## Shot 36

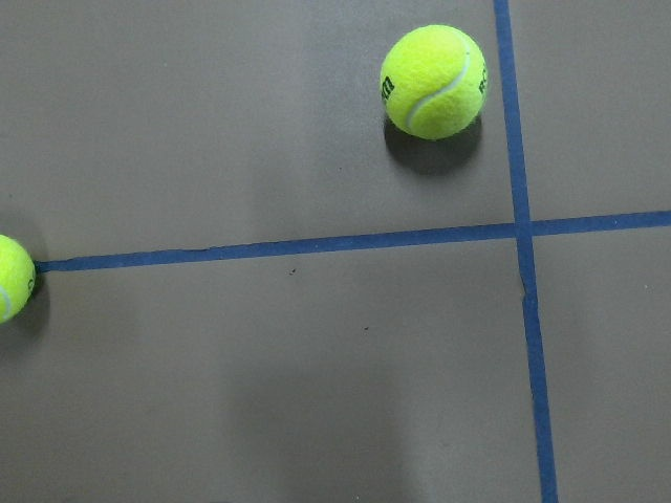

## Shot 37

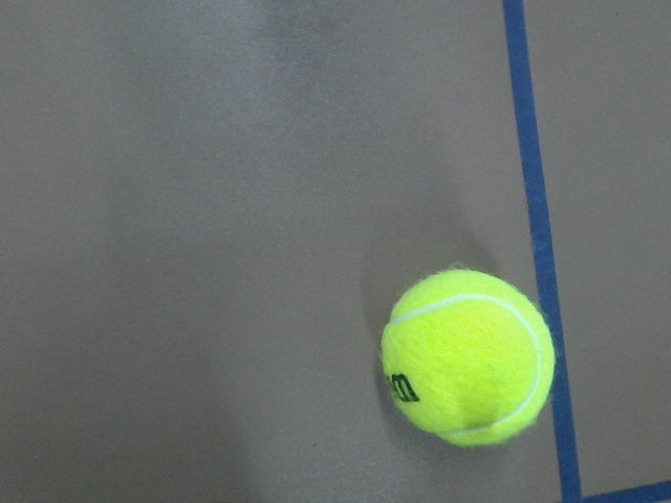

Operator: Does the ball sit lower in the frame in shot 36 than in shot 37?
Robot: no
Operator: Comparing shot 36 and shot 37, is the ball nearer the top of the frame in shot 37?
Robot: no
